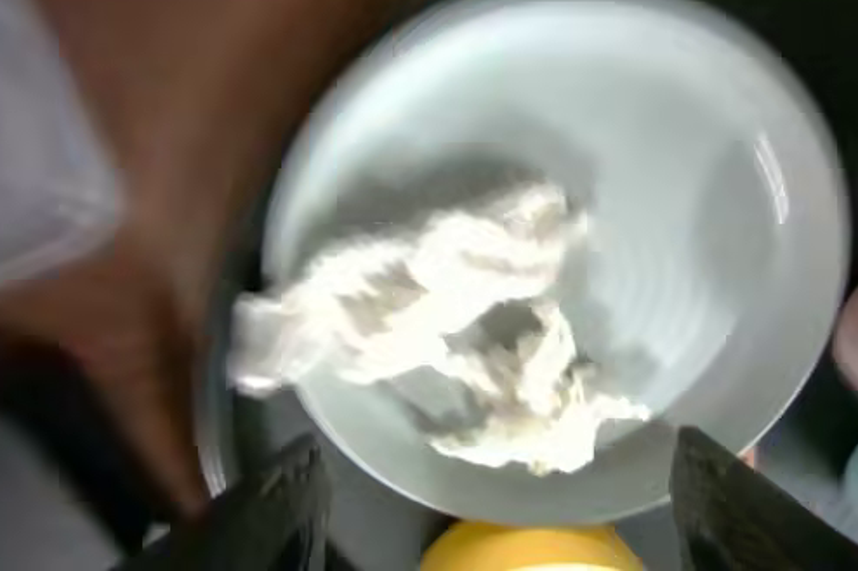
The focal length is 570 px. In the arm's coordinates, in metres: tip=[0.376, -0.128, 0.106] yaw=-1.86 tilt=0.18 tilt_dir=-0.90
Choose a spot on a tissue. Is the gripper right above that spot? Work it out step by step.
Tissue: at (452, 337)
Spot straight below the gripper: (470, 258)
Gap right in the image ≈ -0.007 m
Gap up in the image ≈ -0.031 m
Image right, in the arm's axes = (cos(yaw), sin(yaw)) = (cos(-1.86), sin(-1.86)) = (-0.285, -0.958)
Image up, in the arm's axes = (-sin(yaw), cos(yaw)) = (0.958, -0.285)
Move = gap right × image right + gap up × image up = -0.007 × (-0.285, -0.958) + (-0.031) × (0.958, -0.285) = (-0.028, 0.016) m
New position = tip + move = (0.376, -0.128) + (-0.028, 0.016) = (0.348, -0.112) m
Length of the move = √((-0.028)² + 0.016²) = 0.032 m
Lined up (within 0.02 m)? 0.032 ≥ 0.02, so no
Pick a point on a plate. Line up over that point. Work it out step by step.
Plate: at (695, 207)
Spot straight below the gripper: (470, 258)
Gap right in the image ≈ 0.083 m
Gap up in the image ≈ 0.017 m
Image right, in the arm's axes = (cos(yaw), sin(yaw)) = (cos(-1.86), sin(-1.86)) = (-0.285, -0.958)
Image up, in the arm's axes = (-sin(yaw), cos(yaw)) = (0.958, -0.285)
Move = gap right × image right + gap up × image up = 0.083 × (-0.285, -0.958) + 0.017 × (0.958, -0.285) = (-0.007, -0.084) m
New position = tip + move = (0.376, -0.128) + (-0.007, -0.084) = (0.369, -0.212) m
Length of the move = √((-0.007)² + (-0.084)²) = 0.084 m
Lined up before moving (within 0.02 m)? 0.084 ≥ 0.02, so no
